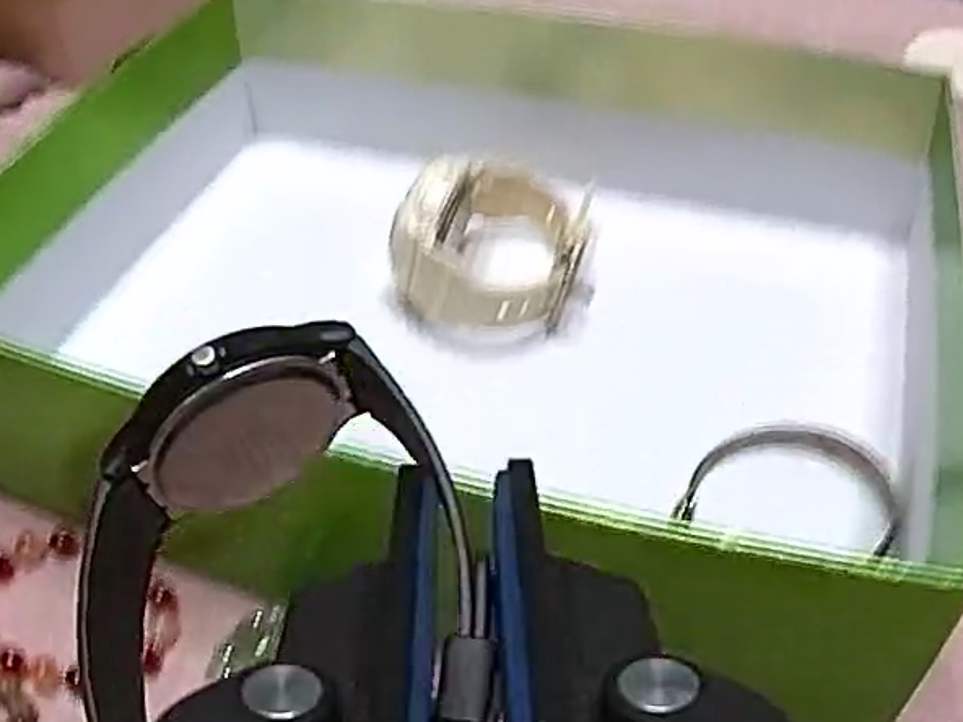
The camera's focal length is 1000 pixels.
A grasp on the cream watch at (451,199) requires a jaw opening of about 64 mm.
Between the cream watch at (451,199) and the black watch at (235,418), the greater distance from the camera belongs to the cream watch.
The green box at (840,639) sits 175 mm from the camera.
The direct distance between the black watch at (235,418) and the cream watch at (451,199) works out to 199 mm.
